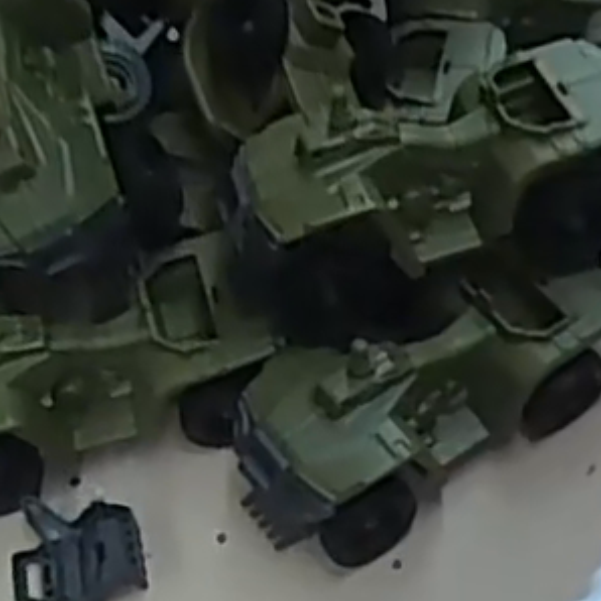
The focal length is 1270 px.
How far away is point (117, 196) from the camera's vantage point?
54.6 cm

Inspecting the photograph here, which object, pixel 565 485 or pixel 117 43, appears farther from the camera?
pixel 117 43

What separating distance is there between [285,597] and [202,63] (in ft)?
0.811

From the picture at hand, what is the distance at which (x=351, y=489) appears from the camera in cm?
50.9

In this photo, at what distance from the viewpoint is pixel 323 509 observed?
51.6cm

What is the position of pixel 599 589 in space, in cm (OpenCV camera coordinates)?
(8.7, 8.4, 35.7)

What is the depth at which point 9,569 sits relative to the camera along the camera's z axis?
1.876 feet

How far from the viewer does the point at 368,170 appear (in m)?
0.533

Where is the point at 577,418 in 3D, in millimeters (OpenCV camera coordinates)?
(130, 55, 583)

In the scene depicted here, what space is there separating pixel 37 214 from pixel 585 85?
0.786ft

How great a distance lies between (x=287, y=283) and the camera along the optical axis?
0.541 metres

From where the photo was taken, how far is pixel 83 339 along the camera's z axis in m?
0.573

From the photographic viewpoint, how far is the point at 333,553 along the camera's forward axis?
0.550 meters

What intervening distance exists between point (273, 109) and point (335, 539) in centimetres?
19.5

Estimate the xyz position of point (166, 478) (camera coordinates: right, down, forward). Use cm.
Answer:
(-6.2, 8.3, 59.2)

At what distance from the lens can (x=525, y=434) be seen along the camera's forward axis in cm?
58.7

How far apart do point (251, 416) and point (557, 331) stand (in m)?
0.139

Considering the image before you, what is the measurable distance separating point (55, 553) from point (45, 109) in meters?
0.195

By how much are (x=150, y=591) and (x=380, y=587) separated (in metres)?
0.102

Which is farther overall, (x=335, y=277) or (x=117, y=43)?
(x=117, y=43)
